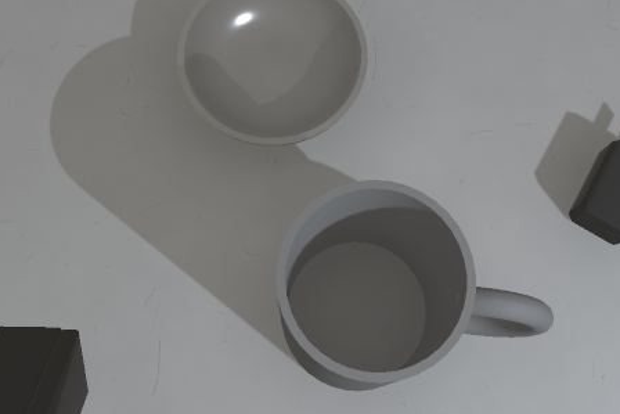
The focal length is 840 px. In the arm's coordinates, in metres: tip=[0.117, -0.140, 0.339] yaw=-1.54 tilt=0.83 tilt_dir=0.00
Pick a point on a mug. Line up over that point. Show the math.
Mug: pixel (386, 287)
Spot straight below the gripper: (324, 397)
Error right in the image ~ 0.026 m
Error up in the image ~ 0.045 m
Image right, in the arm's axes = (cos(yaw), sin(yaw)) = (cos(-1.54), sin(-1.54)) = (0.031, -1.000)
Image up, in the arm's axes = (-sin(yaw), cos(yaw)) = (1.000, 0.031)
Move = error right * image right + error up * image up = 0.026 * (0.031, -1.000) + 0.045 * (1.000, 0.031) = (0.046, -0.025) m
Goal = tip + move = (0.117, -0.140) + (0.046, -0.025) = (0.163, -0.165) m
Distance to move = sqrt(0.046**2 + (-0.025)**2) = 0.052 m
Lined up already (within 0.02 m)? 0.052 >= 0.02, so no
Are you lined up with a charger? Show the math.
Charger: pixel (619, 190)
Spot straight below the gripper: (324, 397)
Error right in the image ~ 0.125 m
Error up in the image ~ 0.086 m
Image right, in the arm's axes = (cos(yaw), sin(yaw)) = (cos(-1.54), sin(-1.54)) = (0.031, -1.000)
Image up, in the arm's axes = (-sin(yaw), cos(yaw)) = (1.000, 0.031)
Move = error right * image right + error up * image up = 0.125 * (0.031, -1.000) + 0.086 * (1.000, 0.031) = (0.090, -0.122) m
Goal = tip + move = (0.117, -0.140) + (0.090, -0.122) = (0.207, -0.262) m
Distance to move = sqrt(0.090**2 + (-0.122)**2) = 0.152 m
Lined up (within 0.02 m)? 0.152 >= 0.02, so no
